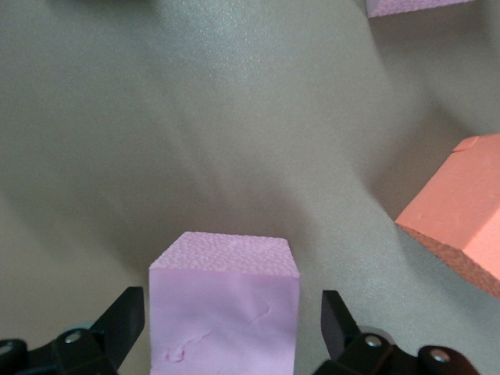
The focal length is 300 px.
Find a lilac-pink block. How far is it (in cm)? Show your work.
Pixel: (224, 289)
Endpoints: (150, 303), (298, 303)
Span in the image = 298 - 150 = 148 px
Actual span ≈ 5.9 cm
Distance = focal length × actual span / span in the image = 300 × 5.9 / 148 = 12.0 cm
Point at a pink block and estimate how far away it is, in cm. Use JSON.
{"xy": [451, 216], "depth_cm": 13.7}
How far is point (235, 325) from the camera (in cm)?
12.1
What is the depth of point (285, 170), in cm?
17.4
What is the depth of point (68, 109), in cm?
17.2
